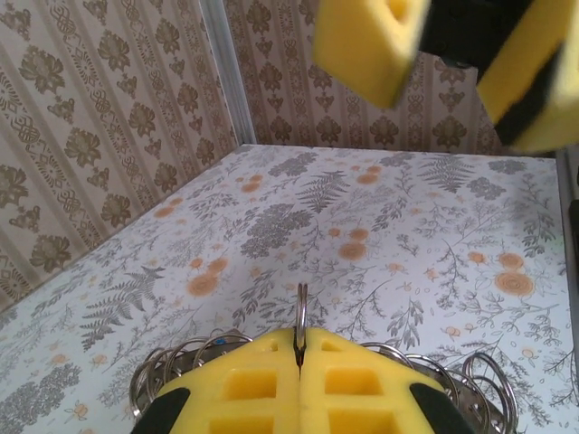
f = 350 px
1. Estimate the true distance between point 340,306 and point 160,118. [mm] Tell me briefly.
Roughly 594 millimeters.
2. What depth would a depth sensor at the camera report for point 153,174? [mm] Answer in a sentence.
Point 153,174 sits about 779 millimeters away.
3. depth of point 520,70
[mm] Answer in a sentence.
It's 92 millimeters away.
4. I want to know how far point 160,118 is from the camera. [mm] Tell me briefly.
About 777 millimeters from the camera.
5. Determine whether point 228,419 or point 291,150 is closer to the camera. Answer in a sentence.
Point 228,419 is closer to the camera.
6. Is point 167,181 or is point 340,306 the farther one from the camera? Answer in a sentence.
Point 167,181 is the more distant one.
